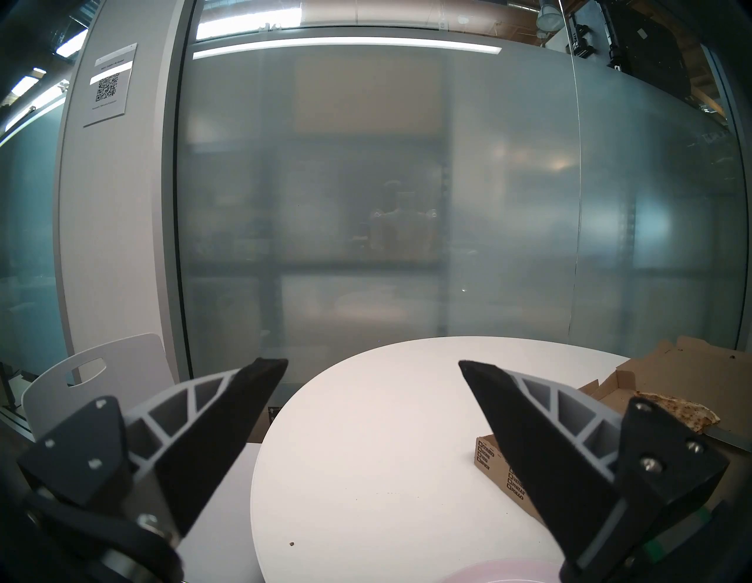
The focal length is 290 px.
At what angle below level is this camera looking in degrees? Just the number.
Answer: 10
